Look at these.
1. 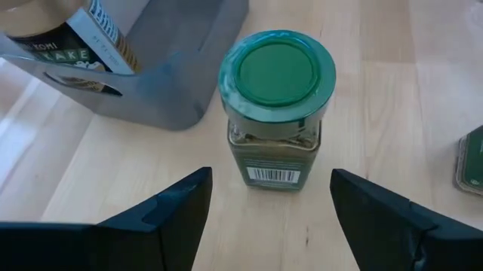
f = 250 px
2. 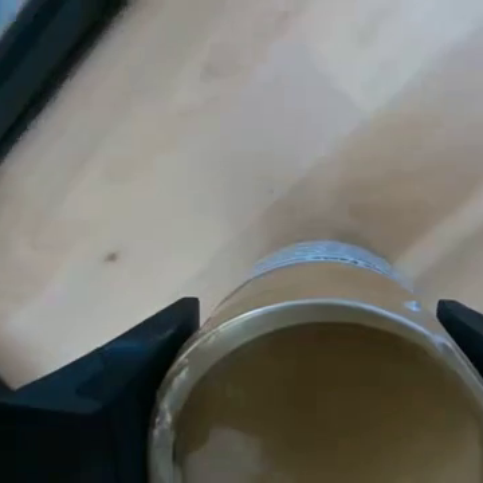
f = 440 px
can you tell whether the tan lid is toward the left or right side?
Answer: right
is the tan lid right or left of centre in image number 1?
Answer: left
